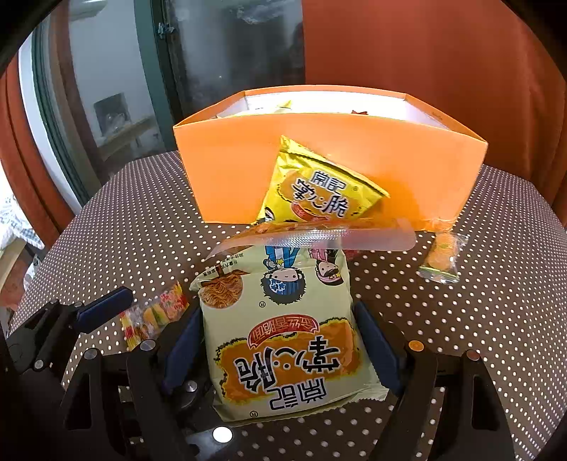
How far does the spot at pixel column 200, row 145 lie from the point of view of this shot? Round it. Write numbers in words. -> fourteen centimetres
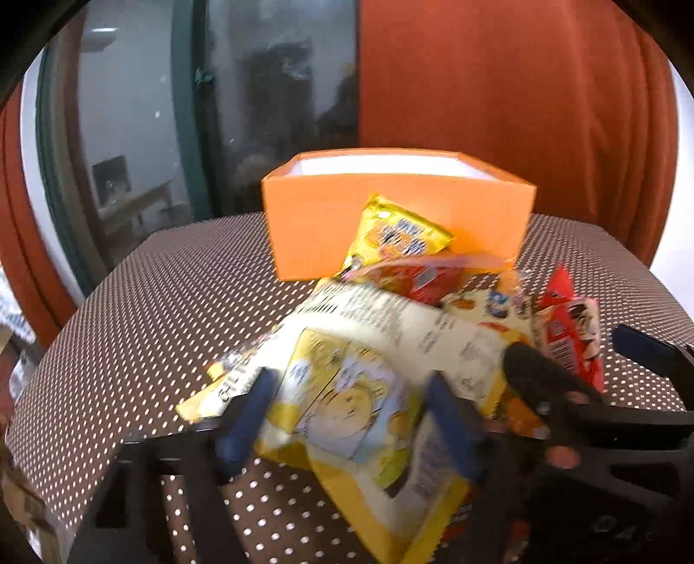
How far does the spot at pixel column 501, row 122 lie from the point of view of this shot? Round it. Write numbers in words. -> thirty-two centimetres
